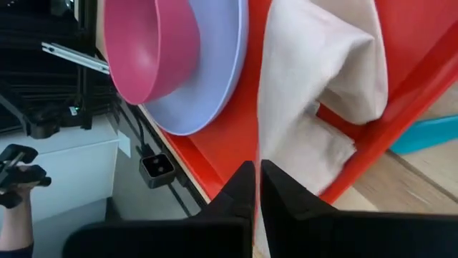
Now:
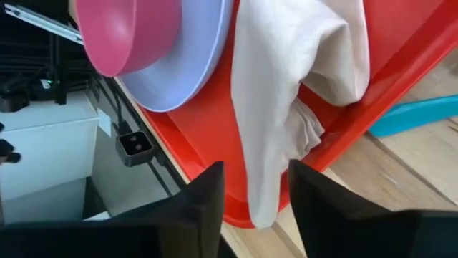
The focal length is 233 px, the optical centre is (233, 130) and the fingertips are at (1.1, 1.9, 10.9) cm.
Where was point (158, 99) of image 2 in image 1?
[180, 123]
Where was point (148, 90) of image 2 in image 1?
[170, 115]
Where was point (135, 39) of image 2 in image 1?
[161, 71]
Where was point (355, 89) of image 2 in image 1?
[375, 105]
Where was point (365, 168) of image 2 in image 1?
[389, 185]
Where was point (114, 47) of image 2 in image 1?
[140, 78]
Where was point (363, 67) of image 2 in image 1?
[381, 86]
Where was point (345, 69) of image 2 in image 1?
[368, 84]
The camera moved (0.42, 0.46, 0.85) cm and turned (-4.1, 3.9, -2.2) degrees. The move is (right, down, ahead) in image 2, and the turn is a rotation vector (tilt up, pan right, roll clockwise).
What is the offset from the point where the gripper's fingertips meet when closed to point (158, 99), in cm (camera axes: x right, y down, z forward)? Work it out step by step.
Match in image 1: (180, 123)
Lens distortion: small
With the camera's turn undone = (180, 123) rotated by (4.1, -3.9, 2.2) degrees = (163, 104)
Parallax in x = 163 − 158 = 5 px, too small to triangulate
Estimated depth ≈ 31.0 cm
Right of the camera = (x − centre x) × depth / focal length = (158 − 233) × 31.0 / 233 = -10.0 cm
Down from the camera = (y − centre y) × depth / focal length = (99 − 130) × 31.0 / 233 = -4.1 cm
From the fingertips = (right, down, depth) − fingertips = (-10.0, -4.1, 31.0) − (1.1, 1.9, 10.9) = (-11.1, -6.0, 20.1) cm
Would the fingertips close on that exact spot? no
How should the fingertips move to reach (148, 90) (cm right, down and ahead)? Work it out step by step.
Match in image 1: (170, 115)
Lens distortion: small
With the camera's turn undone = (170, 115) rotated by (4.1, -3.9, 2.2) degrees = (153, 95)
Parallax in x = 153 − 148 = 5 px, too small to triangulate
Estimated depth ≈ 32.7 cm
Right of the camera = (x − centre x) × depth / focal length = (148 − 233) × 32.7 / 233 = -11.9 cm
Down from the camera = (y − centre y) × depth / focal length = (90 − 130) × 32.7 / 233 = -5.6 cm
From the fingertips = (right, down, depth) − fingertips = (-11.9, -5.6, 32.7) − (1.1, 1.9, 10.9) = (-13.0, -7.5, 21.8) cm
Would the fingertips close on that exact spot? no
